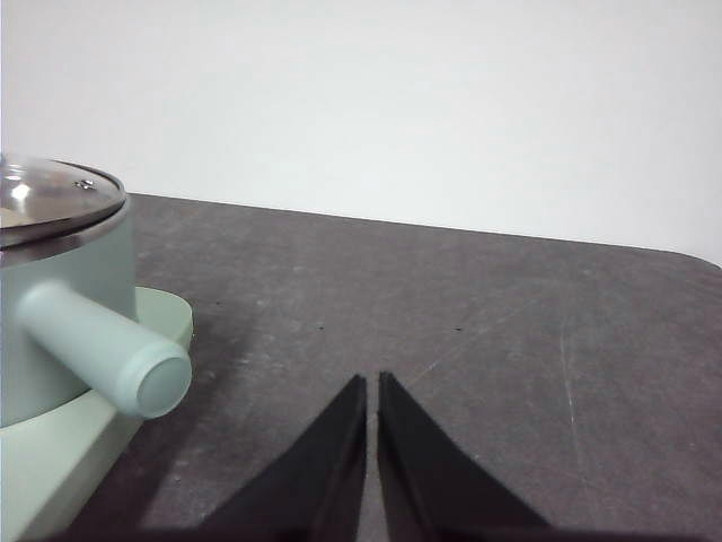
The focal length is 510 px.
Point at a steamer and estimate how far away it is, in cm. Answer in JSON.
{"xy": [51, 305], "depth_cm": 22.2}
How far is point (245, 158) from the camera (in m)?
0.72
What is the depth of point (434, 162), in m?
0.71
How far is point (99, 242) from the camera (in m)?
0.25
